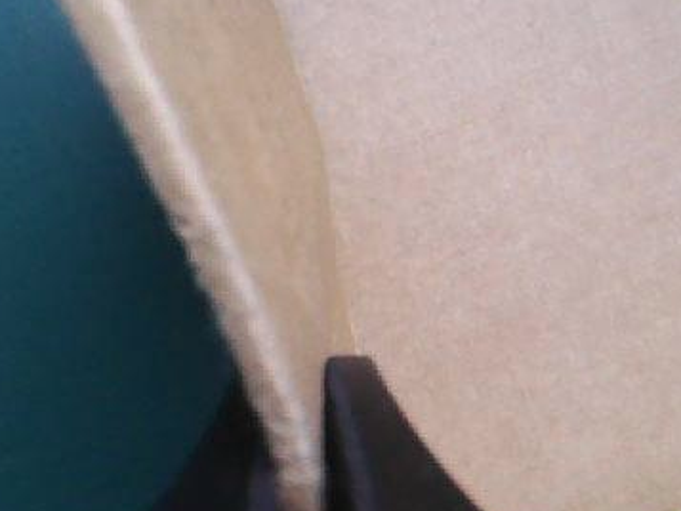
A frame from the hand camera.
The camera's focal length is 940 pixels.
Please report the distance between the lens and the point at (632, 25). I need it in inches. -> Approximately 7.9 in.
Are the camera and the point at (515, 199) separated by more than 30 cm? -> nope
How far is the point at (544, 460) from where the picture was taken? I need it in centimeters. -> Estimated at 21.5 cm.
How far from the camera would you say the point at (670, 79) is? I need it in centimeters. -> Around 20.4 cm.
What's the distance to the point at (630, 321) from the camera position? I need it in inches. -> 8.4 in from the camera.
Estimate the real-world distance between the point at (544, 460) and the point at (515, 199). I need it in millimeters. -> It's about 58 mm.
